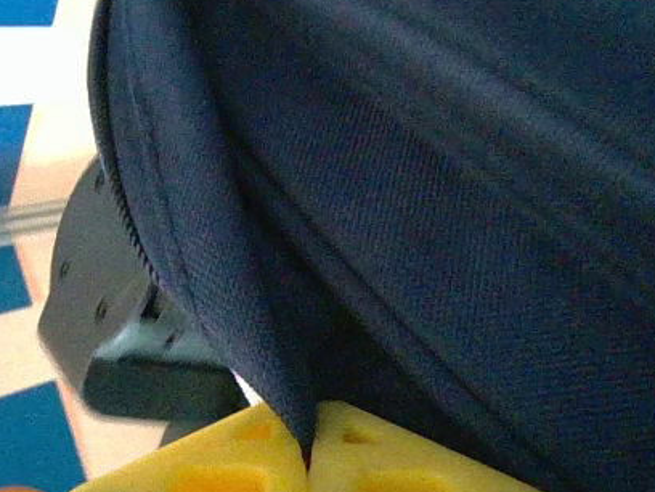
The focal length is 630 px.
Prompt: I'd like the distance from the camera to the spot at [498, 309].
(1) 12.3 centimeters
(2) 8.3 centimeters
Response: 2

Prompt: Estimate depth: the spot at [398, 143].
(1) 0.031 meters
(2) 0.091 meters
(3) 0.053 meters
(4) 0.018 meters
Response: 2

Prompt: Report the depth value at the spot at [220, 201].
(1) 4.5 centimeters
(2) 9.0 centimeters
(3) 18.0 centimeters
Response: 2

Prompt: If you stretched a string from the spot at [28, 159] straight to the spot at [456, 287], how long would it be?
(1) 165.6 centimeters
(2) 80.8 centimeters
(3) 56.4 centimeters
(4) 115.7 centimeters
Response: 2

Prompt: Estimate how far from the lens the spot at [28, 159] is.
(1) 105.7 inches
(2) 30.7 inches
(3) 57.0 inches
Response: 2

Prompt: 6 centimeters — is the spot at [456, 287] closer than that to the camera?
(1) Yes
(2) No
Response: 2

